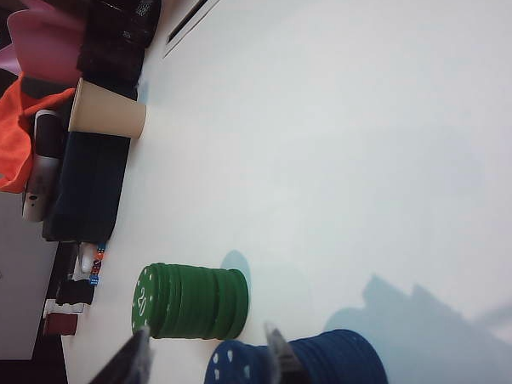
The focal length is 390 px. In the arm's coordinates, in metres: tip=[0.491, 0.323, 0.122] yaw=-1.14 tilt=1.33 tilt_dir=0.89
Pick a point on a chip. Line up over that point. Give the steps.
Chip: pixel (232, 368)
Going straight down, the gripper lands at: (409, 349)
Gap right in the picture ≈ -0.024 m
Gap up in the picture ≈ -0.007 m
Picture right, in the arm's axes = (cos(yaw), sin(yaw)) = (cos(-1.14), sin(-1.14)) = (0.418, -0.909)
Picture up, in the arm's axes = (-sin(yaw), cos(yaw)) = (0.909, 0.418)
Move = gap right × picture right + gap up × picture up = -0.024 × (0.418, -0.909) + (-0.007) × (0.909, 0.418) = (-0.016, 0.019) m
Target = tip + move = (0.491, 0.323) + (-0.016, 0.019) = (0.475, 0.342) m
Distance to move = √((-0.016)² + 0.019²) = 0.025 m
Lined up already (within 0.02 m)? 0.025 ≥ 0.02, so no
